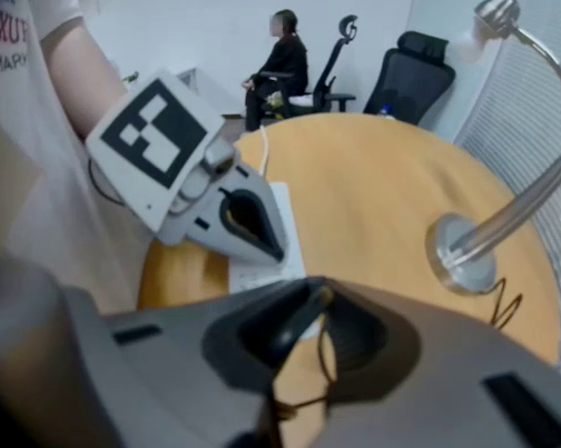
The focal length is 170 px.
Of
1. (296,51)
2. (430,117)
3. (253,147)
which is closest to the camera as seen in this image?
(253,147)

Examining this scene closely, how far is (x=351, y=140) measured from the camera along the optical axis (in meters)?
0.38

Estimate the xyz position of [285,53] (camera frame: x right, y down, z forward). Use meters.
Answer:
(-0.029, -1.248, 0.874)

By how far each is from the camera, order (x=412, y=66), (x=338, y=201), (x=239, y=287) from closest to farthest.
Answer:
(x=239, y=287)
(x=338, y=201)
(x=412, y=66)

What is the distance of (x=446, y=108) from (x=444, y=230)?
99.2cm

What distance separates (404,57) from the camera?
534mm

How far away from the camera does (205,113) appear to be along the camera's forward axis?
0.329ft

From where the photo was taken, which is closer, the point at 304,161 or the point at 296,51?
the point at 304,161

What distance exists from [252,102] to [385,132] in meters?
1.44

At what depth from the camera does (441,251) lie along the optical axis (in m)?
0.18

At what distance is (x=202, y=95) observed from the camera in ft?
5.83

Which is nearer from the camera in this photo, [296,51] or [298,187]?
[298,187]

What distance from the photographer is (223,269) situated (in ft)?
0.76

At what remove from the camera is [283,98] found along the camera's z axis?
1.05m

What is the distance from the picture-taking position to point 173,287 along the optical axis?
223 millimetres

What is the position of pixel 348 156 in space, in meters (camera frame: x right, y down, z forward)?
(0.157, -0.157, 0.344)

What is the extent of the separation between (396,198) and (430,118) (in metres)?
1.05

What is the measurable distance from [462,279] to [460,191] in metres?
0.27

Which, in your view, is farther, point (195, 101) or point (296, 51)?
point (296, 51)

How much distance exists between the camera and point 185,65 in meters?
1.43

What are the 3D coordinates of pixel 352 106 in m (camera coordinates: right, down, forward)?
(0.799, -1.379, 1.529)

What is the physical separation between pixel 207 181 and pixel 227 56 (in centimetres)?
224.5

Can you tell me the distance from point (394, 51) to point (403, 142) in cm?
95.8
